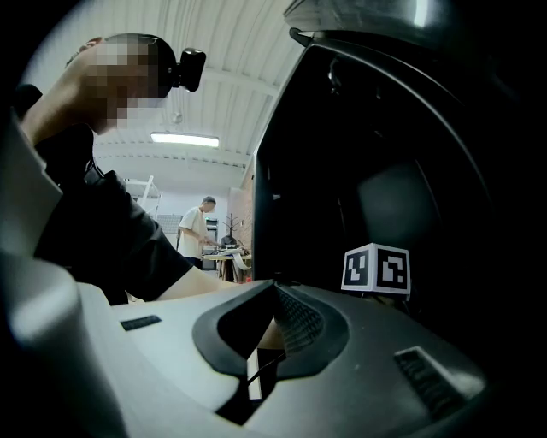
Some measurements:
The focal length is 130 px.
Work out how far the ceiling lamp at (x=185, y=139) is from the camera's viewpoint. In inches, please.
62 inches, roughly.

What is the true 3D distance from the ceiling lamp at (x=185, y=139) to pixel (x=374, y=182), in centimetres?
Just about 236 centimetres.

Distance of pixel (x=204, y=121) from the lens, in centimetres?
Estimated at 170 centimetres.

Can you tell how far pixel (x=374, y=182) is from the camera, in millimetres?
Close to 320 millimetres.

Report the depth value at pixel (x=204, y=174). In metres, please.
The camera is 2.65 metres from pixel (x=204, y=174).

